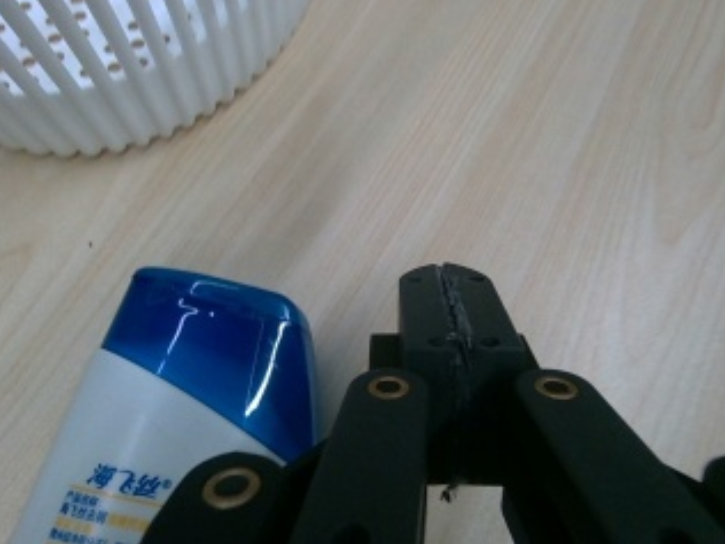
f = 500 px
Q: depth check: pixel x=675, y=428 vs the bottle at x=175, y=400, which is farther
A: The more distant is pixel x=675, y=428.
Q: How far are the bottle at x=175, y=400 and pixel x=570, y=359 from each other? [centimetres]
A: The distance is about 10.5 cm.
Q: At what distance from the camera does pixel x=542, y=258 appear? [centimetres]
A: Around 15.2 cm.
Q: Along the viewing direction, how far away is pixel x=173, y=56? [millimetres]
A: 132 mm, roughly.
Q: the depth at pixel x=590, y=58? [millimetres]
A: Pixel x=590, y=58 sits about 182 mm away.
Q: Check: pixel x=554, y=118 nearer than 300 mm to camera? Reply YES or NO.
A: YES.
